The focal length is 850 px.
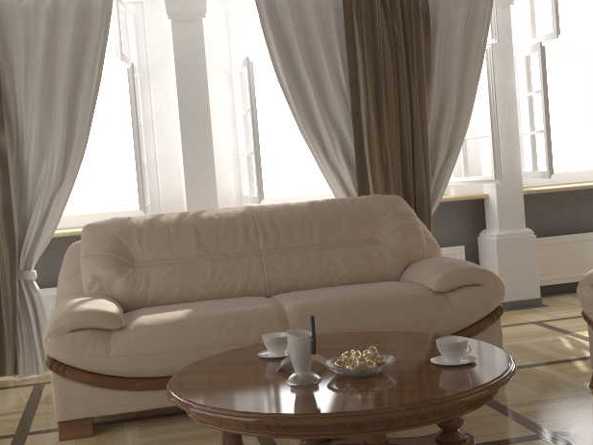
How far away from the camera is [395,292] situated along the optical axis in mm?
3988

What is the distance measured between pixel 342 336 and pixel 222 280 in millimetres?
1028

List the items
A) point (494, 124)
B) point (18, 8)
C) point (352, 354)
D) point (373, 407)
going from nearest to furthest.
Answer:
point (373, 407) → point (352, 354) → point (18, 8) → point (494, 124)

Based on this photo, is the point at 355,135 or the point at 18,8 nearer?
the point at 18,8

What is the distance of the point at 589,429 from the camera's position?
3256 millimetres

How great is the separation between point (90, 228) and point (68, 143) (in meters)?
0.83

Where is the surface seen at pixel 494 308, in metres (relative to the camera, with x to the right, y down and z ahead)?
(0.93, 0.40, 4.01)

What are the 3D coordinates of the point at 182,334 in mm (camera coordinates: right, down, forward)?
(-494, 485, 3707)

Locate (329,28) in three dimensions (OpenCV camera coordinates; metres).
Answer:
(0.20, -1.19, 5.21)

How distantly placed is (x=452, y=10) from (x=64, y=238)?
9.58 ft

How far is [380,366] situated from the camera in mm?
2684

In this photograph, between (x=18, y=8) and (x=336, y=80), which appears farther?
(x=336, y=80)

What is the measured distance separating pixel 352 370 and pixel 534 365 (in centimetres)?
192

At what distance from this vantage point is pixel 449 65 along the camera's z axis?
5383 millimetres

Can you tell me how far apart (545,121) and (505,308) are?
1.29 metres

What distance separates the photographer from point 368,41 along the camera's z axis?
5190mm

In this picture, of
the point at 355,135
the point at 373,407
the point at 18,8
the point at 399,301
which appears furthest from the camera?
the point at 355,135

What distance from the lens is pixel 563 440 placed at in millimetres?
3150

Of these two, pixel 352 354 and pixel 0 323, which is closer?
pixel 352 354

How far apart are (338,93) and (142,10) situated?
1571 millimetres

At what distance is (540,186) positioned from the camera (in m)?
6.46

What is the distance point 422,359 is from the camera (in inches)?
114

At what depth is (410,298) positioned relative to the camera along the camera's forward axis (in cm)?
395
